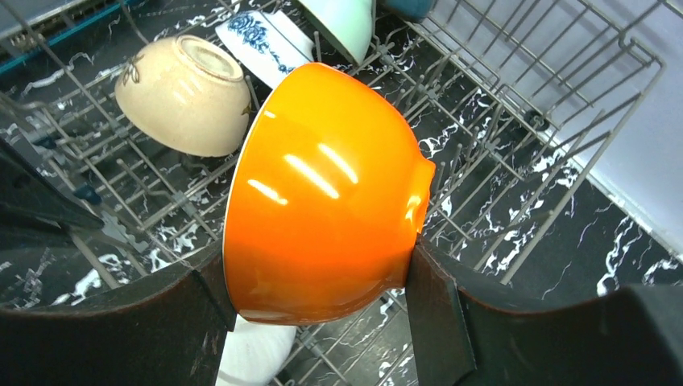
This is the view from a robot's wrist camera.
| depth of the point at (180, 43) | 28.9 cm |
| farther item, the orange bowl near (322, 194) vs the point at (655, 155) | the point at (655, 155) |
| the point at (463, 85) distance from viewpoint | 48.4 cm |
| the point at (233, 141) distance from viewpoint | 31.8 cm |
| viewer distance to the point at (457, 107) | 46.7 cm |
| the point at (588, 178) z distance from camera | 47.0 cm |
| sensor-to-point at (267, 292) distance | 11.5 cm |
